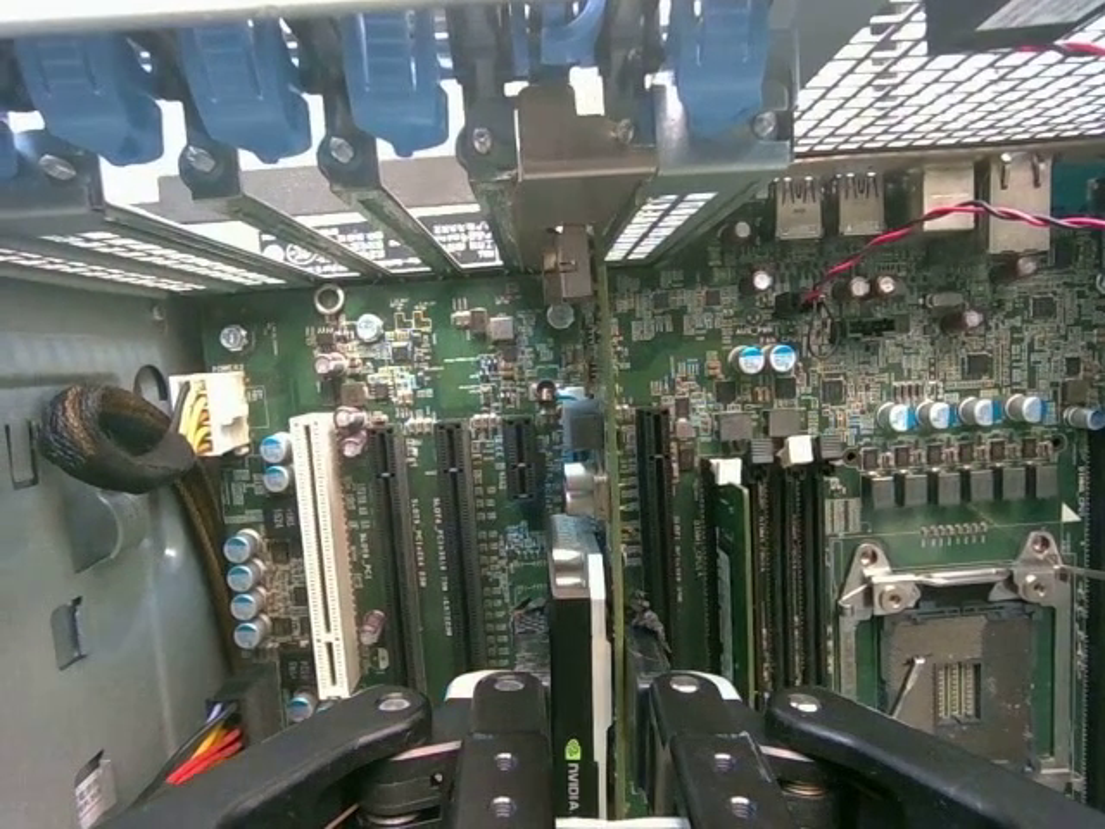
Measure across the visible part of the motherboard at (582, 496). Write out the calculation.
True size ≈ 27.4 cm
Edge pixels: (225, 501), (1088, 491)
Apparent size = √((1088 - 225)² + (501 - 491)²) = 863 px
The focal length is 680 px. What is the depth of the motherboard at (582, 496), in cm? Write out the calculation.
Depth = focal length × true size / apparent size = 680 × 27.4 / 863 = 21.6 cm
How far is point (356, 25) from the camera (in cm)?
8.2
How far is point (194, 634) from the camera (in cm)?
20.4
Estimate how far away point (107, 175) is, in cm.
9.9
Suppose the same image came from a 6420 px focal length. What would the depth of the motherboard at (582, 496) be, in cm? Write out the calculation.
Depth = focal length × true size / apparent size = 6420 × 27.4 / 863 = 203.8 cm
